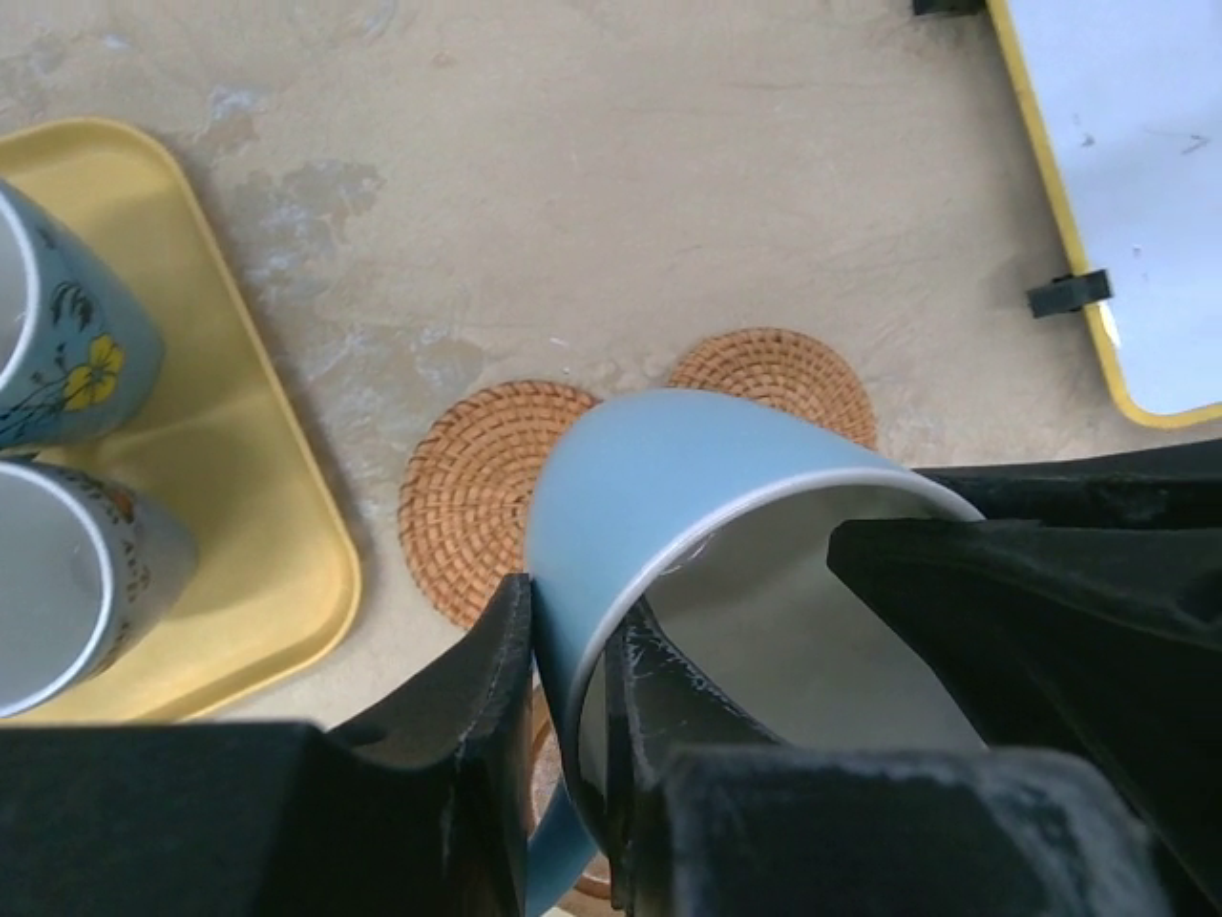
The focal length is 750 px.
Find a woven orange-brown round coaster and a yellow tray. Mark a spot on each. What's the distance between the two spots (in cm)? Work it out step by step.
Woven orange-brown round coaster: pixel (472, 469), depth ≈ 29.8 cm
Yellow tray: pixel (214, 444), depth ≈ 28.4 cm
Gap across the image ≈ 9.7 cm
Depth gap = 29.8 - 28.4 = 1.4 cm
Distance = √(gap across the image² + depth gap²) = √(9.7² + 1.4²) = 9.8 cm
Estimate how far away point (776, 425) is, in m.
0.133
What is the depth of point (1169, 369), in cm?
32.0
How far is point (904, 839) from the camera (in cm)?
3.0
